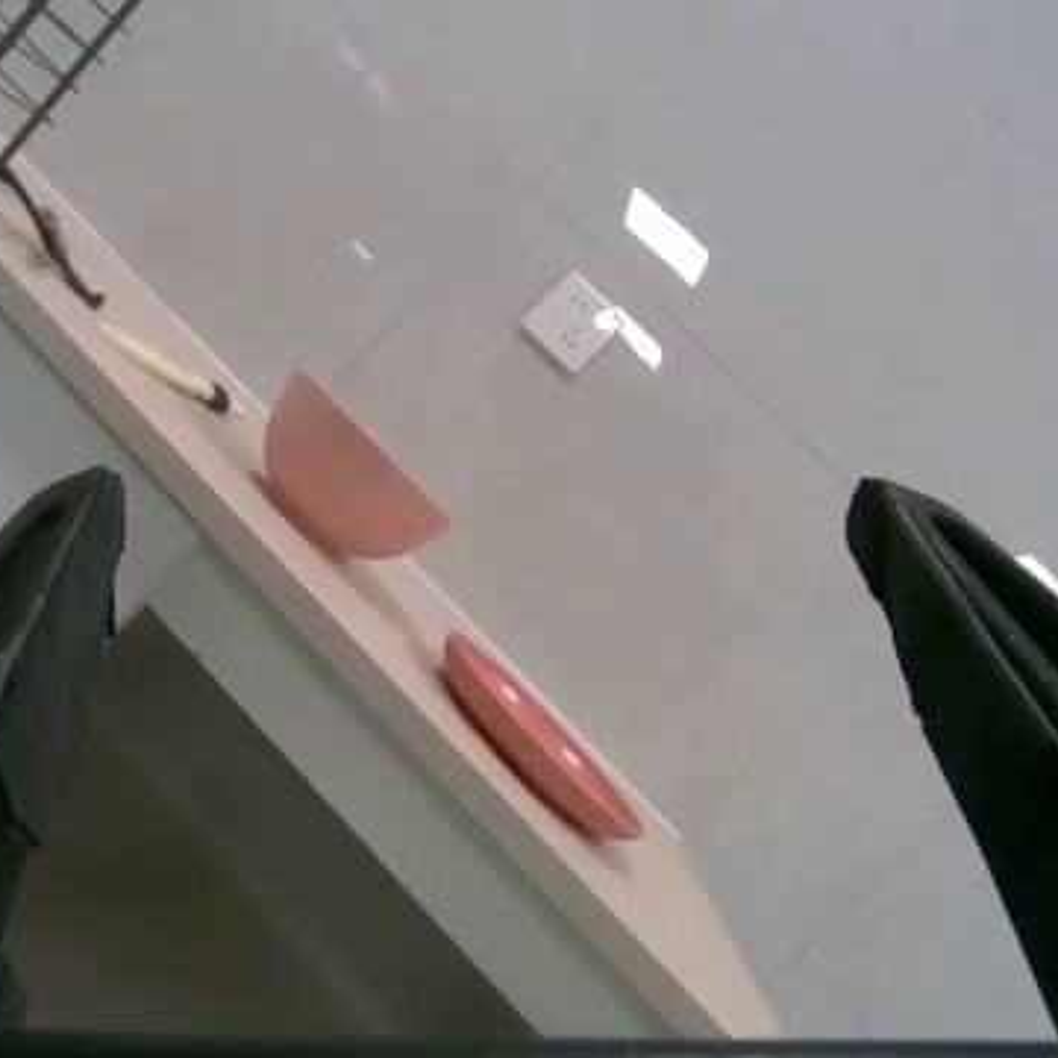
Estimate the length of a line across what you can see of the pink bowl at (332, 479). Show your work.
Physical size ≈ 12.0 cm
Endpoints: (271, 418), (404, 551)
Size in pixels = √((404 − 271)² + (551 − 418)²) = 188 px
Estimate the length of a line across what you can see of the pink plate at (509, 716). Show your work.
Physical size ≈ 15.0 cm
Endpoints: (445, 646), (623, 838)
Size in pixels = √((623 − 445)² + (838 − 646)²) = 262 px
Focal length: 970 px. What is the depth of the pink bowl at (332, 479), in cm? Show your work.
Distance = focal length × physical size / size in pixels = 970 × 12.0 / 188 = 61.9 cm
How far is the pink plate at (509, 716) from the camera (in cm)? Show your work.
Distance = focal length × physical size / size in pixels = 970 × 15.0 / 262 = 55.5 cm
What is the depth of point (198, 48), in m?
1.168
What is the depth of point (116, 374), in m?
0.529
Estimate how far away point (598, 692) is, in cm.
103.6
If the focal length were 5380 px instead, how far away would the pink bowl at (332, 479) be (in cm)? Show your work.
Distance = focal length × physical size / size in pixels = 5380 × 12.0 / 188 = 343.4 cm
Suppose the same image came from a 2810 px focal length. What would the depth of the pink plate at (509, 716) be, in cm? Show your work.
Distance = focal length × physical size / size in pixels = 2810 × 15.0 / 262 = 160.9 cm
